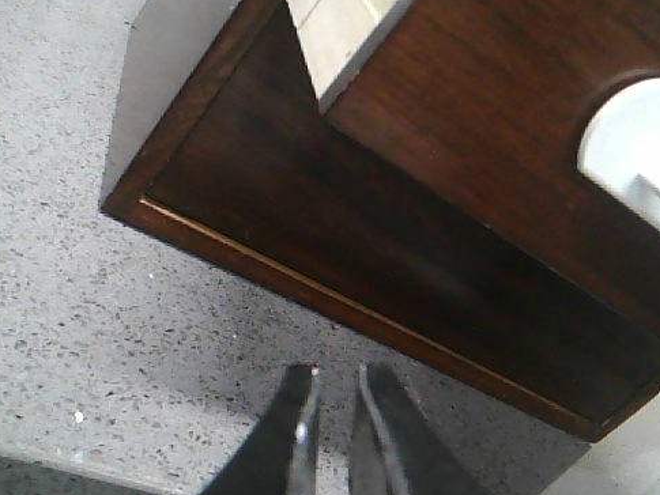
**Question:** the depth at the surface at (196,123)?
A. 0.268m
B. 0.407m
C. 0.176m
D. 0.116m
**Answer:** A.

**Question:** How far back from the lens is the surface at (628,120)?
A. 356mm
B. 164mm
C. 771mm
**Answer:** B.

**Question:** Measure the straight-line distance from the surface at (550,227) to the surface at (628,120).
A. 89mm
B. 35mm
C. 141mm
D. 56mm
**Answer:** B.

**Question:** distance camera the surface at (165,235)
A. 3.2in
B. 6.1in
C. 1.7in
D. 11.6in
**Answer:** D.

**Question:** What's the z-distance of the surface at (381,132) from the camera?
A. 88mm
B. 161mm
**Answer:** B.

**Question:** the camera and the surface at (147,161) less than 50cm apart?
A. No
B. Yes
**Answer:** B.

